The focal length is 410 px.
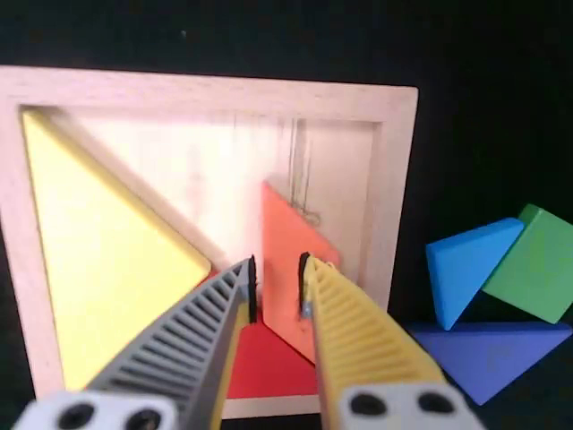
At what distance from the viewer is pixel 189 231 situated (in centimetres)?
13.4

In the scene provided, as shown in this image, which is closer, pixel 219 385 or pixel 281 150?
pixel 219 385

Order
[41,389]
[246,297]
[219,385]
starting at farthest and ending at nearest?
[41,389]
[246,297]
[219,385]

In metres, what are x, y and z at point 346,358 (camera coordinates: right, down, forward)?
(0.015, 0.033, 0.090)

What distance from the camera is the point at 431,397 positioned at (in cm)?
7.5

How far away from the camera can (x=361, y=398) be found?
7.6cm

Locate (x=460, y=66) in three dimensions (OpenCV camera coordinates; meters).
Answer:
(0.058, -0.045, 0.129)

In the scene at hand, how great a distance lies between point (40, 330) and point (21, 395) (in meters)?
0.032

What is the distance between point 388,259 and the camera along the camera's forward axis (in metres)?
0.142

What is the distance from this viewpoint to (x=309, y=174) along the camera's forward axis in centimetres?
13.2

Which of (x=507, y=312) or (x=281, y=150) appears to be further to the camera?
(x=507, y=312)

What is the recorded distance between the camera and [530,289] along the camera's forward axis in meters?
0.153

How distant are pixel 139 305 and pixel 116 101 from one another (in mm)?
66

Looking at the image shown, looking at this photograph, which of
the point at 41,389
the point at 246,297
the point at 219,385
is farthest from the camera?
the point at 41,389

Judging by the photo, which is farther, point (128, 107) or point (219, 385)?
point (128, 107)

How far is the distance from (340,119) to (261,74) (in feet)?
0.091

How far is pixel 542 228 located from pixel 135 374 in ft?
0.459

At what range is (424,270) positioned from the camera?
0.149 m

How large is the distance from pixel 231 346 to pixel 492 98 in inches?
4.41

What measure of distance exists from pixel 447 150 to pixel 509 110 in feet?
0.078

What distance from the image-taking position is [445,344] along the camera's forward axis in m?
0.157

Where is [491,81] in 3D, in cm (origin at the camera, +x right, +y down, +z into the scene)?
(6.9, -4.1, 13.1)

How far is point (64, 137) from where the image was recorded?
12.0cm
